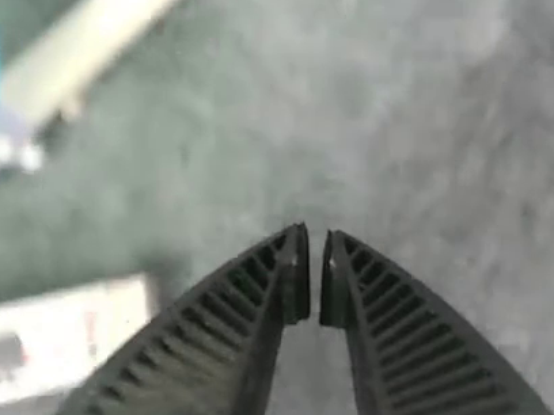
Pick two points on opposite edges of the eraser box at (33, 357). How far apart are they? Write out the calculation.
Real size: about 1.7 cm
Edges: (21, 301), (41, 393)
Size in pixels = sqrt((41 - 21)^2 + (393 - 301)^2) = 94 px
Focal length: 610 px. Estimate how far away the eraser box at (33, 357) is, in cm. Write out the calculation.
Depth = focal length * real size / size in pixels = 610 * 1.7 / 94 = 11.0 cm
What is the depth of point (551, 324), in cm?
14.4
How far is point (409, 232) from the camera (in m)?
0.139
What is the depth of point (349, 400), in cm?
13.3
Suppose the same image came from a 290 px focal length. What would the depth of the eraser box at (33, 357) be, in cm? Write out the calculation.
Depth = focal length * real size / size in pixels = 290 * 1.7 / 94 = 5.2 cm
